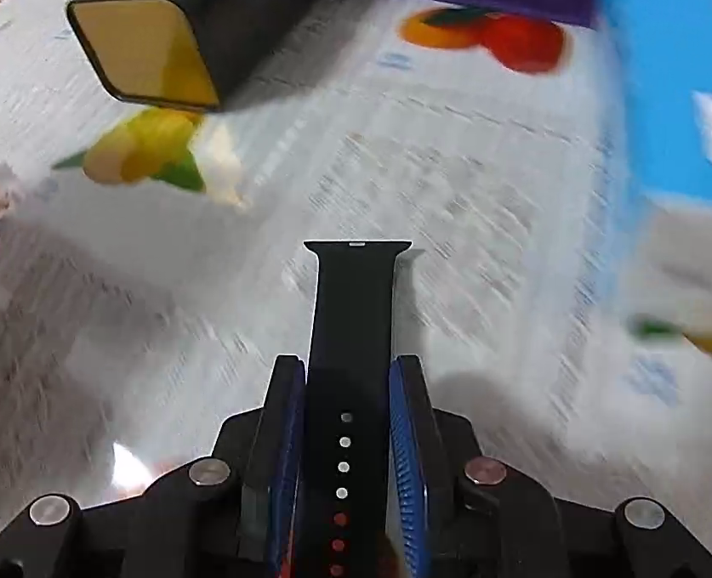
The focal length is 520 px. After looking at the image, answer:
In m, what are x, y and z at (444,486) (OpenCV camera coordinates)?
(0.014, 0.032, 0.080)

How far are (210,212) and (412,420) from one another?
0.122m

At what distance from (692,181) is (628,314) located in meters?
0.050

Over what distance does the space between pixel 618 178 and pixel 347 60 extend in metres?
0.136

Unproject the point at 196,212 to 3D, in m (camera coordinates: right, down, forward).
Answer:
(-0.060, -0.028, 0.188)

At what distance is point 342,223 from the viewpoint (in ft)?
0.580

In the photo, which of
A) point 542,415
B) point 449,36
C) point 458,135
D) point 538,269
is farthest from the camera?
point 449,36

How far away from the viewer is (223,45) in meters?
0.198

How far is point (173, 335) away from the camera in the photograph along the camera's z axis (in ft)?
0.529

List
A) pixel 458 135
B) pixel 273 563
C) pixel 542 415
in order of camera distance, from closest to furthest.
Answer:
pixel 273 563
pixel 542 415
pixel 458 135

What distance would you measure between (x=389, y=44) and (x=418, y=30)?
0.061 ft

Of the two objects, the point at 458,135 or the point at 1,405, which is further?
the point at 458,135

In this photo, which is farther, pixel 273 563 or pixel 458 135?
pixel 458 135

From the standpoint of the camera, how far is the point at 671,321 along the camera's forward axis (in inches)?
5.38

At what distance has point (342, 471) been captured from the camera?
121 mm

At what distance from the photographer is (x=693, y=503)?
0.113 metres

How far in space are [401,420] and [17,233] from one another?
190mm

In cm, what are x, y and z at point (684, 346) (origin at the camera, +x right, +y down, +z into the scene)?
(9.9, 2.0, 13.6)

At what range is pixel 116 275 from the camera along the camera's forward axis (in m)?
0.177

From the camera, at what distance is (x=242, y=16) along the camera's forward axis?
0.661 ft

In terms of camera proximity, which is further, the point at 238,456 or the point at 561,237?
the point at 561,237

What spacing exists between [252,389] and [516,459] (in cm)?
7.7

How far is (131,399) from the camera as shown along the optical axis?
0.151m
